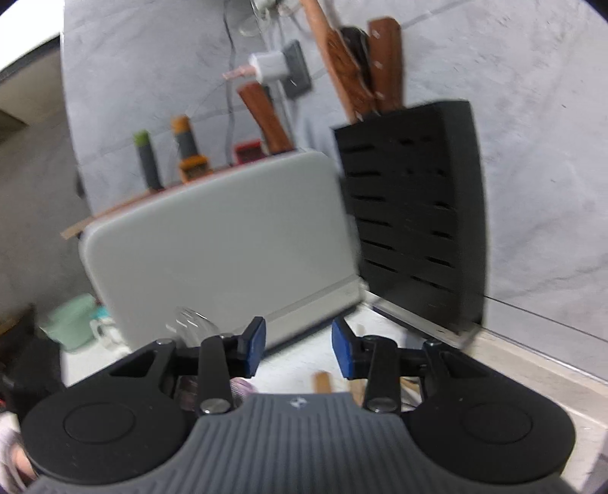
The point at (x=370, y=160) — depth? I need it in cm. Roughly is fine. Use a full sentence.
Seen from the camera, the point at (x=370, y=160) lies at a depth of 29 centimeters.

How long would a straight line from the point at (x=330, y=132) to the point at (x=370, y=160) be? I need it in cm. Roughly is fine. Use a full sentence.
Taking depth into account, the point at (x=330, y=132) and the point at (x=370, y=160) are 16 centimeters apart.

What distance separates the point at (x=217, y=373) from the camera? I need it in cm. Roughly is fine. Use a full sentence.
The depth of the point at (x=217, y=373) is 7 centimeters.

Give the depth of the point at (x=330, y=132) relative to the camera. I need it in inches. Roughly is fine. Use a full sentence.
Relative to the camera, the point at (x=330, y=132) sits at a depth of 16 inches.

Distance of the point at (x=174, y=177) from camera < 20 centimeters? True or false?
False

